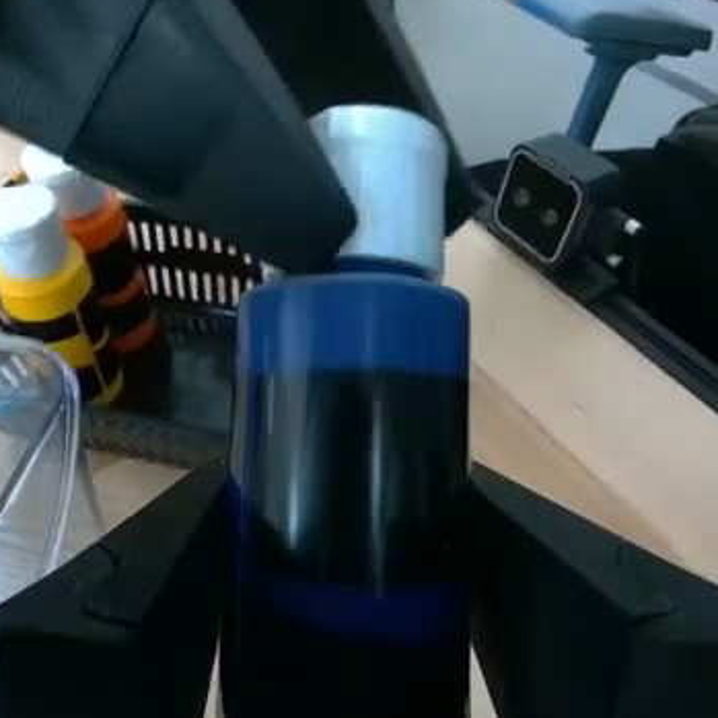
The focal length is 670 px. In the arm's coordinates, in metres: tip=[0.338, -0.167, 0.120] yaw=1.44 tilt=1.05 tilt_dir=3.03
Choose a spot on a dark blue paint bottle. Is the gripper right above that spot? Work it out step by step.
Dark blue paint bottle: pixel (348, 463)
Going straight down, the gripper lands at: (341, 482)
Error right in the picture ≈ 0.000 m
Error up in the picture ≈ -0.013 m, after correcting for the viewing angle (in raw pixels, the point is above the landing spot)
Picture right, in the arm's axes = (cos(yaw), sin(yaw)) = (cos(1.44), sin(1.44)) = (0.130, 0.991)
Picture up, in the arm's axes = (-sin(yaw), cos(yaw)) = (-0.991, 0.130)
Move = error right × picture right + error up × picture up = 0.000 × (0.130, 0.991) + (-0.013) × (-0.991, 0.130) = (0.013, -0.002) m
Goal = tip + move = (0.338, -0.167) + (0.013, -0.002) = (0.351, -0.169) m
Length of the move = √(0.013² + (-0.002)²) = 0.013 m
Lined up (within 0.02 m)? 0.013 < 0.02, so yes
